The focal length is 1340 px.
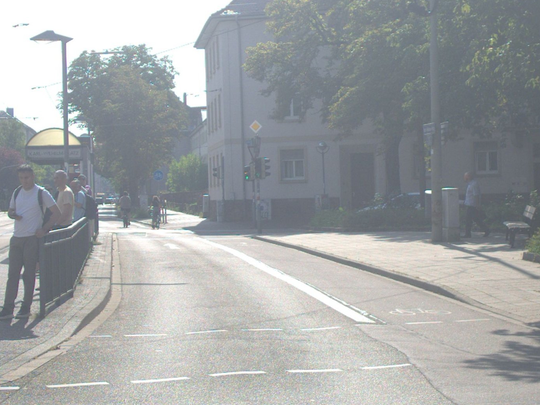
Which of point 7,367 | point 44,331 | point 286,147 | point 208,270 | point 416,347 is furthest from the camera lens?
point 286,147

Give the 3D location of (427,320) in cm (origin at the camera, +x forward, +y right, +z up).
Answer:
(1656, 194, -145)

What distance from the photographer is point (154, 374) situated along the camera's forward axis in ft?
37.4

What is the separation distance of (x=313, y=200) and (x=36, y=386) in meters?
55.9

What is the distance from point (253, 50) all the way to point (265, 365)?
184 ft

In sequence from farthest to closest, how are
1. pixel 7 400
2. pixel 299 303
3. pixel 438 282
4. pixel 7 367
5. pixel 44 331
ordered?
1. pixel 438 282
2. pixel 299 303
3. pixel 44 331
4. pixel 7 367
5. pixel 7 400

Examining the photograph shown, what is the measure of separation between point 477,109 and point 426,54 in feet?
9.75

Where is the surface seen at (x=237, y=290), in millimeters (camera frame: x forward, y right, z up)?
(21084, -512, -1373)

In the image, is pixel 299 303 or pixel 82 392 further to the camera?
pixel 299 303

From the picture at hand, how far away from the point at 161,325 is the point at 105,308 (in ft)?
4.53

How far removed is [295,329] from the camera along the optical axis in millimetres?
15641

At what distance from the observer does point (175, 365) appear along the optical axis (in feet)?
39.6

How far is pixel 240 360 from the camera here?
40.7 ft

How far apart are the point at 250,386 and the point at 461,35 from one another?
2926cm

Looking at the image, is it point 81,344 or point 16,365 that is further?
point 81,344

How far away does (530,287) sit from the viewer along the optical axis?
65.7 feet

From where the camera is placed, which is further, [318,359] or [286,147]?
[286,147]

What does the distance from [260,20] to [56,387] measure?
5741 centimetres

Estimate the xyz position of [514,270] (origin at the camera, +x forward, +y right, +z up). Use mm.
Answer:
(22687, 4134, -1138)

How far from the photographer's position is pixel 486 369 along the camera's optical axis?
11637mm

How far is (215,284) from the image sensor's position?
74.1ft

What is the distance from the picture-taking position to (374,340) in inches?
549

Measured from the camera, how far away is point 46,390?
34.5 ft
